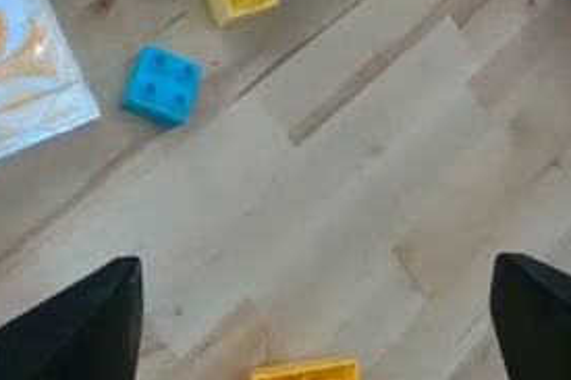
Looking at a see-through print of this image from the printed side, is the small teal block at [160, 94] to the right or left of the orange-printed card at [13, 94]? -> Right
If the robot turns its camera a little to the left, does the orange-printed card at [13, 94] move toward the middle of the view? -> Yes
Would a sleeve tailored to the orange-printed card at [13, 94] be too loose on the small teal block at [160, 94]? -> Yes
